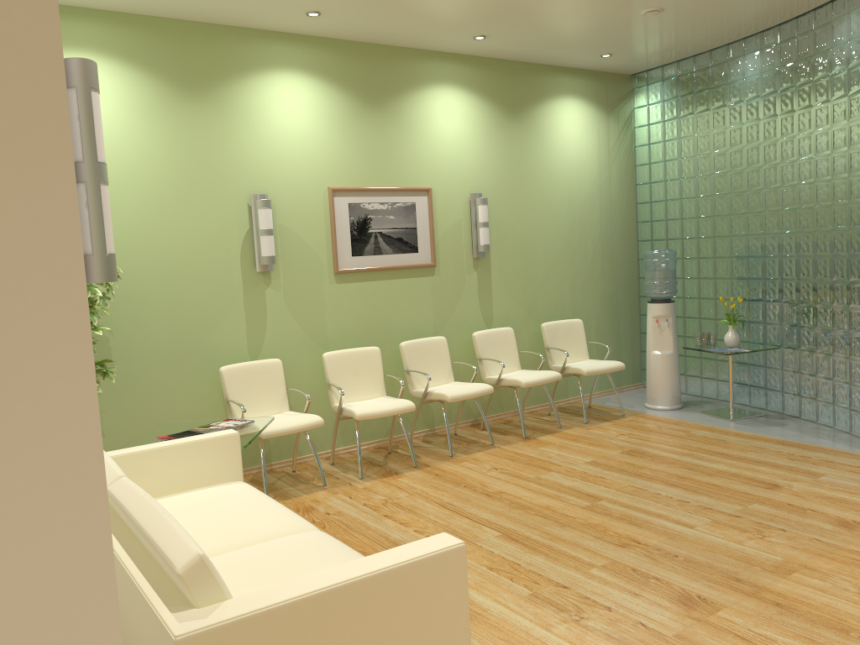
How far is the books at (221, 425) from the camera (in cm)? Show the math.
Edge pixels: (190, 429), (253, 423)
Real size: about 39.5 cm
Size in pixels = sqrt((253 - 190)^2 + (429 - 423)^2) = 63 px
Focal length: about 740 px
Distance = focal length * real size / size in pixels = 740 * 39.5 / 63 = 464.0 cm
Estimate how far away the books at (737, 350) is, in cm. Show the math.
Edge pixels: (725, 351), (749, 350)
Real size: about 20.8 cm
Size in pixels = sqrt((749 - 725)^2 + (351 - 350)^2) = 24 px
Distance = focal length * real size / size in pixels = 740 * 20.8 / 24 = 641.3 cm
